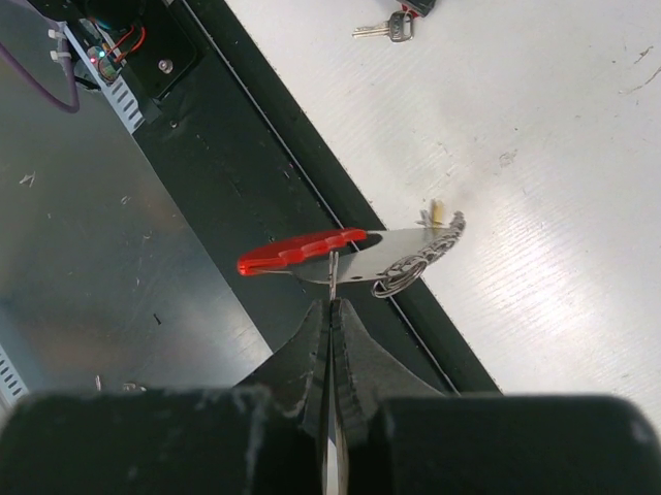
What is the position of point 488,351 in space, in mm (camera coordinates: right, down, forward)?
(135, 89, 379)

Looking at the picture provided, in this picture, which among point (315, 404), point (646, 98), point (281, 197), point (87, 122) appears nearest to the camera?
point (315, 404)

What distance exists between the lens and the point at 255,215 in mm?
435

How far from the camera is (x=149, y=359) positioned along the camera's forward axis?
49.6 cm

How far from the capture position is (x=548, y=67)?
344 mm

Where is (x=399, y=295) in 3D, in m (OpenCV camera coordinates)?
(0.062, 0.043, 0.400)

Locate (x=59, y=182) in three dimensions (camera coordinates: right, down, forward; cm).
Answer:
(-31.0, -7.5, 51.0)

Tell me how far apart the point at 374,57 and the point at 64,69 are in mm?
343

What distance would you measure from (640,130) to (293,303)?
0.32 m

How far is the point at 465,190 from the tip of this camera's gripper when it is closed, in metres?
0.26

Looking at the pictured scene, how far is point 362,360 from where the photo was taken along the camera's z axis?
0.09m

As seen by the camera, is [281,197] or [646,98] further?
[281,197]

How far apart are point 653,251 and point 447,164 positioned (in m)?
0.17

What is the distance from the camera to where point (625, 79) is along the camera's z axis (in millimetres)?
329

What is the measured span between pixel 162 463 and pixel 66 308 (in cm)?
58.4

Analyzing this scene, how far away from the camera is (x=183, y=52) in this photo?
0.44 metres

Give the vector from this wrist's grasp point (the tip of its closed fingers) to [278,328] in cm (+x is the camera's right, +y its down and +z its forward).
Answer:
(-5.2, 6.1, 29.1)

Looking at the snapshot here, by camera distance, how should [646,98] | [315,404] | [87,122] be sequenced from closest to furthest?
[315,404]
[646,98]
[87,122]

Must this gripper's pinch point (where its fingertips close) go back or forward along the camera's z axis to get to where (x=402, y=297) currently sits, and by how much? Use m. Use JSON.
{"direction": "forward", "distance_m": 0.250}

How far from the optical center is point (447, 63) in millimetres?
367

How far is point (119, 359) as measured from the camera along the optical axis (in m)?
0.51

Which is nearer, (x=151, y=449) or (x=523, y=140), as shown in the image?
(x=151, y=449)

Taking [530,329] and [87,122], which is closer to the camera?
[530,329]

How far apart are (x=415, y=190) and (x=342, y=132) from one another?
0.08 meters

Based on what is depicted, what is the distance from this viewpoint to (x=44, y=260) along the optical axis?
0.53 meters

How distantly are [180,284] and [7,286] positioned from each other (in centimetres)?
25.9

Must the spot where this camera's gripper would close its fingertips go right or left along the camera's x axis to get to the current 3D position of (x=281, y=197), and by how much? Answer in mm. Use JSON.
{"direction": "left", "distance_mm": 47}
